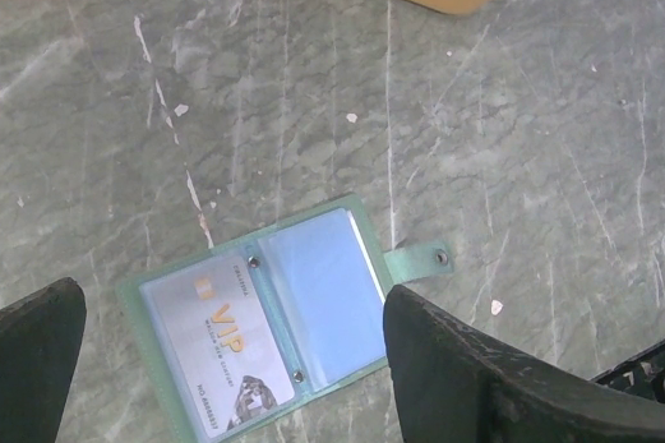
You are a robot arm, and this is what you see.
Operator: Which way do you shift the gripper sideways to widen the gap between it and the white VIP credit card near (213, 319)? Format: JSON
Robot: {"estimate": "right"}
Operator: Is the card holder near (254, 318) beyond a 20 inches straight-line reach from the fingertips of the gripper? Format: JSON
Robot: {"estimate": false}
